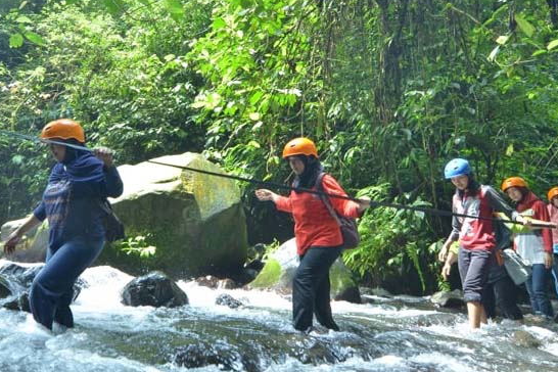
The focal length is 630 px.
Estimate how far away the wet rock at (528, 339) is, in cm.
671.1
